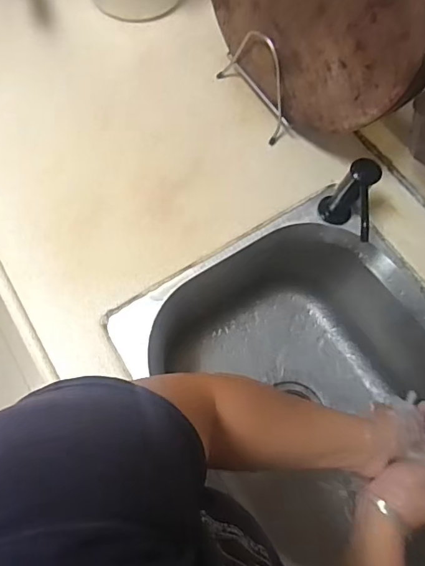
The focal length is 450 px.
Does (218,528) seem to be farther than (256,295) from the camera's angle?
No

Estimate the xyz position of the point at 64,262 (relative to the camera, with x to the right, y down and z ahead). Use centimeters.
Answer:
(-21.0, -3.1, 61.2)

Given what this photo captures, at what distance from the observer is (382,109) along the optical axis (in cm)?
53.2

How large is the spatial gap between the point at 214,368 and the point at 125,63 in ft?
1.790

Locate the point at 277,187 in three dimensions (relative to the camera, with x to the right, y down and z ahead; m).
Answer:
(0.092, -0.144, 0.684)

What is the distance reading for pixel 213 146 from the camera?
2.288ft

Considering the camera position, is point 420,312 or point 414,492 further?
point 420,312

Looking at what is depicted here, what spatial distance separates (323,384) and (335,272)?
189mm

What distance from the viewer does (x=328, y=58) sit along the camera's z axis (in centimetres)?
55.2

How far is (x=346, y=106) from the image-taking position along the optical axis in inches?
22.48

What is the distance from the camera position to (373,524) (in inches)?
18.56

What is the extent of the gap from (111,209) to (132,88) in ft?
0.761

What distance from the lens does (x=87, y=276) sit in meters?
0.608

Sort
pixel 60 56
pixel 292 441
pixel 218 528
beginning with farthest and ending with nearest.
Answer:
pixel 60 56 > pixel 292 441 > pixel 218 528

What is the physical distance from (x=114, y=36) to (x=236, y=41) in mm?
231

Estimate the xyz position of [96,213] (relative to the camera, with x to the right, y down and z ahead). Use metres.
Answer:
(-0.174, -0.104, 0.647)

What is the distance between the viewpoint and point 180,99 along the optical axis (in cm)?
72.0

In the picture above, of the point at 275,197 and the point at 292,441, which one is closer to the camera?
the point at 292,441

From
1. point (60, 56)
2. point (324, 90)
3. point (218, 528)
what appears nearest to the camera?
point (218, 528)

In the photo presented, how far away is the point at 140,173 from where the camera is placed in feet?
2.204

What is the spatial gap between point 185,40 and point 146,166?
26.8 centimetres

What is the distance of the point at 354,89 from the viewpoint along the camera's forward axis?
1.779ft

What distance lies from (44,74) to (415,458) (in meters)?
0.749
